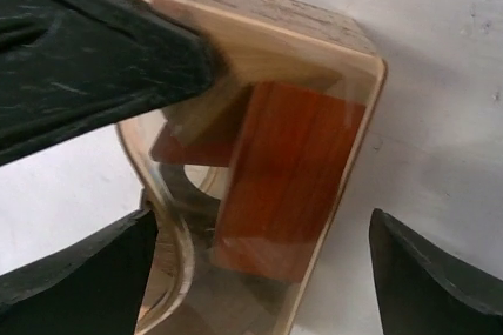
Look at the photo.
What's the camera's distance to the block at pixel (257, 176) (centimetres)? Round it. ~13 cm.
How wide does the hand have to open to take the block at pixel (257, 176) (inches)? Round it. ~1 in.
